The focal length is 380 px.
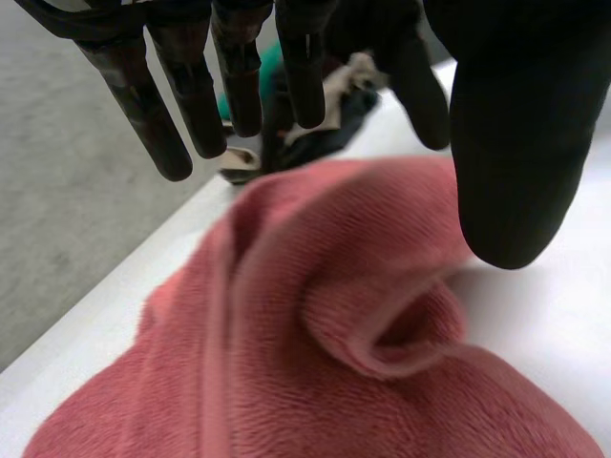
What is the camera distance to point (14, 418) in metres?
0.381

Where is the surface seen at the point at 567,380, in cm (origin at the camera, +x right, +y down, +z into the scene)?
(10.3, 5.9, 14.7)

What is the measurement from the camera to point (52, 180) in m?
0.643

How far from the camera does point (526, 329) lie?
173 mm

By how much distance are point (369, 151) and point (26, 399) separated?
0.476 metres

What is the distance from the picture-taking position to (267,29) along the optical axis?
3.750ft

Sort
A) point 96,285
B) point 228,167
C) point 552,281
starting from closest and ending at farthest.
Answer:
point 552,281 → point 228,167 → point 96,285

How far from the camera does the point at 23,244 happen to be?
1.957ft

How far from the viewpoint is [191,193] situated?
85.2 centimetres

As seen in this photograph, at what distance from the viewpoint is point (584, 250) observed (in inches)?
7.68

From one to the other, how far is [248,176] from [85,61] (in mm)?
439

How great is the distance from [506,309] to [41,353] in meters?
0.585

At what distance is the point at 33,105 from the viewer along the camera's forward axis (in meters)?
0.638

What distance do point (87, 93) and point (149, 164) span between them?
6.63 inches

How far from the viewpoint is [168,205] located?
803 millimetres

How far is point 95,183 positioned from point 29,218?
126mm

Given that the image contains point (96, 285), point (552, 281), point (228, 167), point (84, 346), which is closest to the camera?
point (552, 281)

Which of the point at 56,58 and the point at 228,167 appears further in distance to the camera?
the point at 56,58

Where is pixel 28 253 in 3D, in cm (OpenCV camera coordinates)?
(-45.0, 3.4, 60.0)

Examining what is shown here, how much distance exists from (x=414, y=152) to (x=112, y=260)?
585 mm

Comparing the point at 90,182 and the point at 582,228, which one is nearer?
the point at 582,228

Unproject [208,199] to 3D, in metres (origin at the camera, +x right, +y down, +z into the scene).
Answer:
(-0.187, -0.062, 0.717)

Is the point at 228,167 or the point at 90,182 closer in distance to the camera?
the point at 228,167
